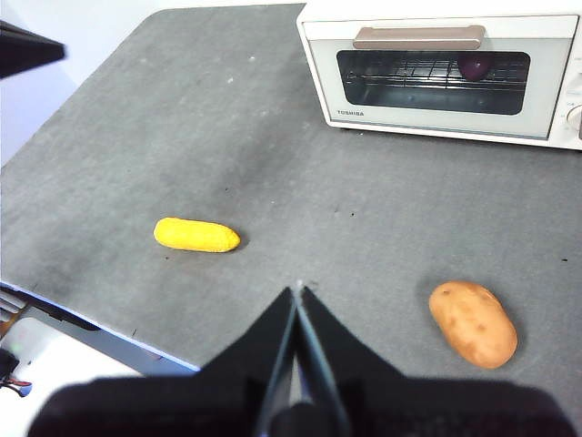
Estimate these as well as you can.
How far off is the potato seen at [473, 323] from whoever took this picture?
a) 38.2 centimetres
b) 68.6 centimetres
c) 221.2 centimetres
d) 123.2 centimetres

a) 38.2 centimetres

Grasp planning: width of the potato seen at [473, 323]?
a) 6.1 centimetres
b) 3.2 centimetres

a) 6.1 centimetres

